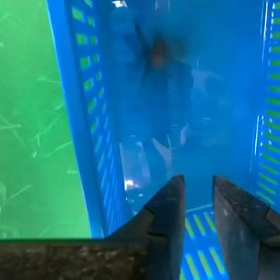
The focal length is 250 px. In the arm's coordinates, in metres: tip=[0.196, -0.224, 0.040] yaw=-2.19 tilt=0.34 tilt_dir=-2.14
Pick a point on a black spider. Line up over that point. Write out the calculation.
Black spider: pixel (157, 53)
Spot straight below the gripper: (170, 153)
Error right in the picture ≈ -0.007 m
Error up in the picture ≈ 0.055 m
Picture right, in the arm's axes = (cos(yaw), sin(yaw)) = (cos(-2.19), sin(-2.19)) = (-0.580, -0.814)
Picture up, in the arm's axes = (-sin(yaw), cos(yaw)) = (0.814, -0.580)
Move = error right × picture right + error up × picture up = -0.007 × (-0.580, -0.814) + 0.055 × (0.814, -0.580) = (0.049, -0.026) m
New position = tip + move = (0.196, -0.224) + (0.049, -0.026) = (0.245, -0.250) m
Length of the move = √(0.049² + (-0.026)²) = 0.055 m
Already lined up (within 0.02 m)? 0.055 ≥ 0.02, so no
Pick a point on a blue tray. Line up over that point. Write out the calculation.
Blue tray: pixel (237, 93)
Spot straight below the gripper: (170, 153)
Error right in the picture ≈ 0.040 m
Error up in the picture ≈ 0.033 m
Picture right, in the arm's axes = (cos(yaw), sin(yaw)) = (cos(-2.19), sin(-2.19)) = (-0.580, -0.814)
Picture up, in the arm's axes = (-sin(yaw), cos(yaw)) = (0.814, -0.580)
Move = error right × picture right + error up × picture up = 0.040 × (-0.580, -0.814) + 0.033 × (0.814, -0.580) = (0.004, -0.052) m
New position = tip + move = (0.196, -0.224) + (0.004, -0.052) = (0.200, -0.276) m
Length of the move = √(0.004² + (-0.052)²) = 0.052 m
Already lined up (within 0.02 m)? 0.052 ≥ 0.02, so no
